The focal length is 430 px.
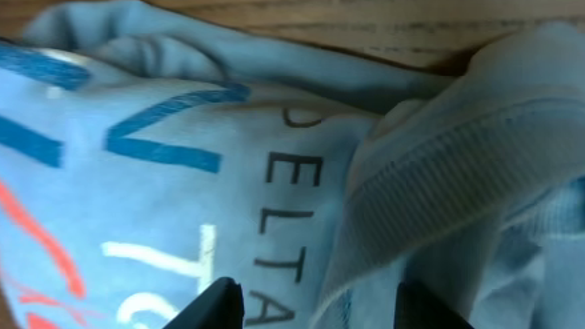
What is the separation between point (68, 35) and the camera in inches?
6.08

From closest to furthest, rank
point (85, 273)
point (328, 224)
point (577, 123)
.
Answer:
point (577, 123)
point (328, 224)
point (85, 273)

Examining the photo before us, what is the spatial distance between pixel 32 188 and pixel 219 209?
0.179 feet

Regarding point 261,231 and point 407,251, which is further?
point 261,231

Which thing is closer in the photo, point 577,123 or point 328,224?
point 577,123

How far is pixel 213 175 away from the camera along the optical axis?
0.363ft

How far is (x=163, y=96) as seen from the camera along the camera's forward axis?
0.373 feet

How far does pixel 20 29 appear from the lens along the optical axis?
0.188 meters

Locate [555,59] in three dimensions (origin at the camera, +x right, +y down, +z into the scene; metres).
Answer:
(0.061, -0.025, 0.096)

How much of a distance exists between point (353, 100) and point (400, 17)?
3.1 centimetres

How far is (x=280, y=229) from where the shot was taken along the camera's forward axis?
11.4 cm

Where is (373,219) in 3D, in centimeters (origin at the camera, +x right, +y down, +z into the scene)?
(1.8, 1.2, 9.4)

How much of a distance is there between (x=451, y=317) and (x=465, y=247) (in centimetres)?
2.1

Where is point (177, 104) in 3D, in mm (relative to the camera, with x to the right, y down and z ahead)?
(-29, -16, 113)

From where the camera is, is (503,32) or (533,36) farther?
(503,32)

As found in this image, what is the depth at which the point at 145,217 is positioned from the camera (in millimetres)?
119

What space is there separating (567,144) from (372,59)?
76mm

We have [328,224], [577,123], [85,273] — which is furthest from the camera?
[85,273]

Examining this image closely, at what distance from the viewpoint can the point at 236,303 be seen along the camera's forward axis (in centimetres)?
9.6

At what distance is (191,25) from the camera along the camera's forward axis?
159 millimetres

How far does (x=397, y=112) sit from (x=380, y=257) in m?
0.037

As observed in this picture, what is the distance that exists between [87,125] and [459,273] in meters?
0.097

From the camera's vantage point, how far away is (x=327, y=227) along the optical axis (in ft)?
0.375
